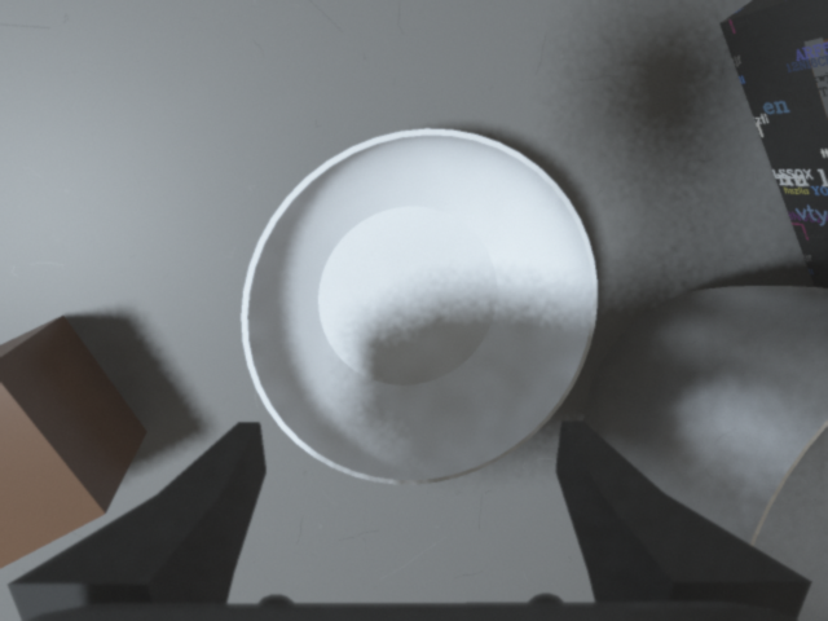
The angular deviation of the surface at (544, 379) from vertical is 25°.
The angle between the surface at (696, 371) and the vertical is 5°.
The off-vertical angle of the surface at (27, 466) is 90°.
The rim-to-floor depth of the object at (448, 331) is 3 cm.
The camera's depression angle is 70°.
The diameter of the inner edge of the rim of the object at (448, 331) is 11 cm.
